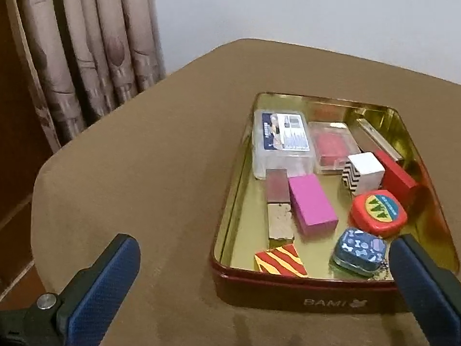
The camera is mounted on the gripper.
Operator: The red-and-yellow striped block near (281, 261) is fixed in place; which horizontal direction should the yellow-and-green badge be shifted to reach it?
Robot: Left
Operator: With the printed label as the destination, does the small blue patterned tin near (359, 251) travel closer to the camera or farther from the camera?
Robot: Farther
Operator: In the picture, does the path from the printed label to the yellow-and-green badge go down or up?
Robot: Down
